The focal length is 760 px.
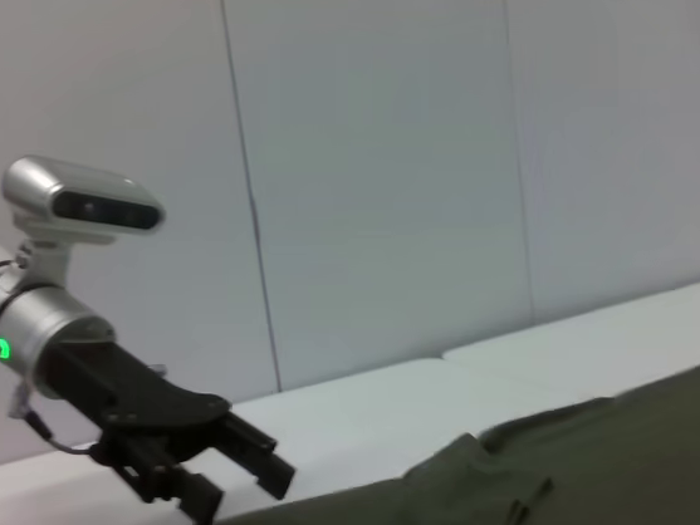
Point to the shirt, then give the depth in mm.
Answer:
(554,495), 520 mm

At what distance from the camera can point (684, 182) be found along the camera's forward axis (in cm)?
117.5

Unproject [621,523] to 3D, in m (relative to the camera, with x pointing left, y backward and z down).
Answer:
(-0.168, -0.472, 0.162)

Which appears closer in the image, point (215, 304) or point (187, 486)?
point (187, 486)

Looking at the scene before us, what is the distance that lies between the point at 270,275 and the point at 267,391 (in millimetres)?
137

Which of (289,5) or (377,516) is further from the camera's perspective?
(289,5)

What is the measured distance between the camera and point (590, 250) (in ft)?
3.649

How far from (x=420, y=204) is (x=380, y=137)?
102mm

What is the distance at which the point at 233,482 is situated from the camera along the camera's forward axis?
2.093ft

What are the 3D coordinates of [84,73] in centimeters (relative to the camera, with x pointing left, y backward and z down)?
(26.7, -77.9, -19.1)

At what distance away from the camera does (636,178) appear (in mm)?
1135

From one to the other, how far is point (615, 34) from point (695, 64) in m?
0.164

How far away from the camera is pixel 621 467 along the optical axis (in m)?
0.553

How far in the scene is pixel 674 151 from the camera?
1159mm

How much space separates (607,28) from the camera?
107.7 centimetres

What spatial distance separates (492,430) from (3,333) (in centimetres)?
38.5

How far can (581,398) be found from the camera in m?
0.733

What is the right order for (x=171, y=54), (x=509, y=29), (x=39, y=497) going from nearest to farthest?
(x=39, y=497), (x=171, y=54), (x=509, y=29)
